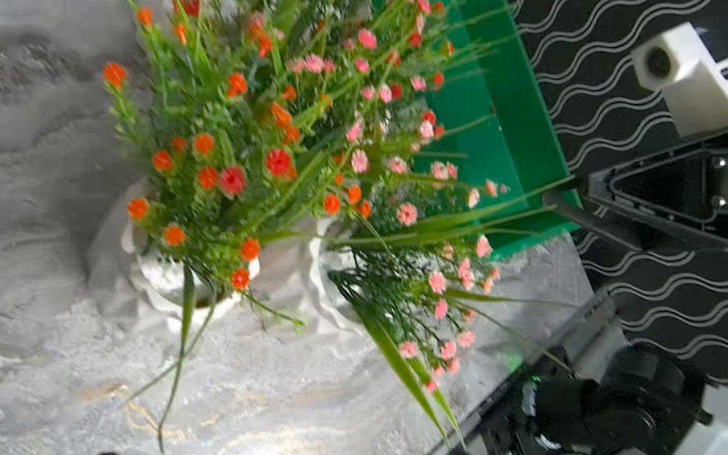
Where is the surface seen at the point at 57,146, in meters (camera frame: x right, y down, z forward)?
(-0.203, -0.051, 0.265)

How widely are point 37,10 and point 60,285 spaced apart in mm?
184

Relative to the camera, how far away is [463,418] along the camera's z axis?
47.3 cm

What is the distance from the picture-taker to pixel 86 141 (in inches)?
11.00

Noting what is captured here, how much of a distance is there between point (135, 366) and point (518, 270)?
0.50m

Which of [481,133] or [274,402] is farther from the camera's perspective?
[481,133]

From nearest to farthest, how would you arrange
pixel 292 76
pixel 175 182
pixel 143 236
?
pixel 175 182 → pixel 143 236 → pixel 292 76

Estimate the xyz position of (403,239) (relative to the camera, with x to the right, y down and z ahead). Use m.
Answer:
(0.018, 0.006, 0.240)

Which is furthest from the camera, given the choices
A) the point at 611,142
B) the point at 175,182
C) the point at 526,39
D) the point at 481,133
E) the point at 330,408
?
the point at 526,39

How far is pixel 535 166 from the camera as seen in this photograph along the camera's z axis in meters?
0.68

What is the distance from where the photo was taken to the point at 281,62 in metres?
0.23

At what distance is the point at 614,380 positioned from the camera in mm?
464

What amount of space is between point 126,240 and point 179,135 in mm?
65

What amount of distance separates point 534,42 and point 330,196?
68.8 cm

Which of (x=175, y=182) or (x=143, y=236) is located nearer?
(x=175, y=182)

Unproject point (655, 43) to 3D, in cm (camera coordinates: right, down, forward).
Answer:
(18.9, -11.5, 33.7)

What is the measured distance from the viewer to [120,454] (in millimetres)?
247

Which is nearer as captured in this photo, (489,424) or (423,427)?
(423,427)

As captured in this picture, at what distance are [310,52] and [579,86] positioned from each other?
631 millimetres

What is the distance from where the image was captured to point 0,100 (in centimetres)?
24.8

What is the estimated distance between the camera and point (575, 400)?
499 millimetres

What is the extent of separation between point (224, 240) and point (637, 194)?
0.26 meters

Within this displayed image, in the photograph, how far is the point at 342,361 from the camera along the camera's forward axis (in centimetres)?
38.4
